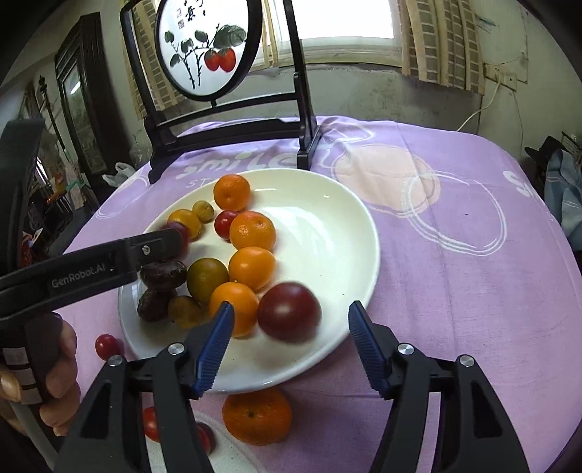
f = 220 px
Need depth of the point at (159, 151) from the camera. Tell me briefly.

Around 16.3in.

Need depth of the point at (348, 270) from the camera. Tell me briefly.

Around 7.0in.

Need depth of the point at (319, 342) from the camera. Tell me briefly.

Around 5.3in.

